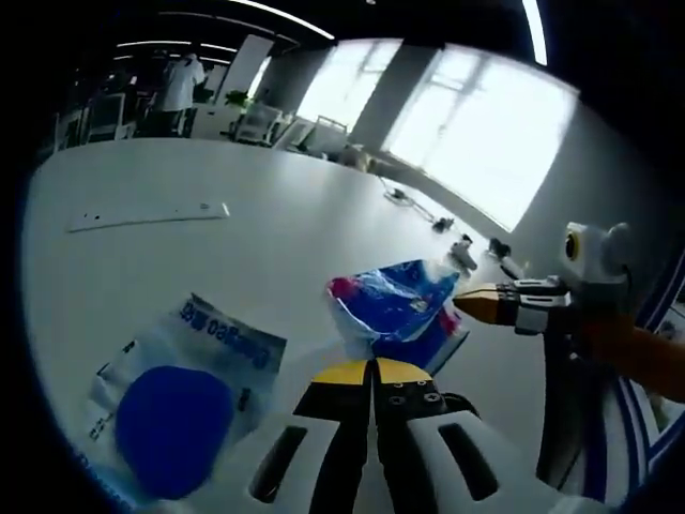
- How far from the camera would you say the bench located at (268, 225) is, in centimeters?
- 33.7 centimeters
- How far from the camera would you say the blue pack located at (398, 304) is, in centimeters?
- 17.5 centimeters
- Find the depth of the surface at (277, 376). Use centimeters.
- 16.1 centimeters
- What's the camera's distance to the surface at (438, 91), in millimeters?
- 1922 millimeters
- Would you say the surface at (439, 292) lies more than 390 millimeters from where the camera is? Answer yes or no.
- no
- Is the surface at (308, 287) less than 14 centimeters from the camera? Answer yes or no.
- no
